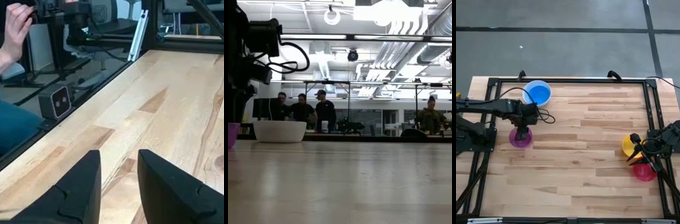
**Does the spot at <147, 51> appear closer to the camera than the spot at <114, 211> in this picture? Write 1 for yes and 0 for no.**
0

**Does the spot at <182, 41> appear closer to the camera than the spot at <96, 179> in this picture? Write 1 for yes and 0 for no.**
0

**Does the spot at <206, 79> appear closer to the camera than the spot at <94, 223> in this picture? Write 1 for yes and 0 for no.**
0

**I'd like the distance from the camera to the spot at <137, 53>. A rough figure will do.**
75 cm

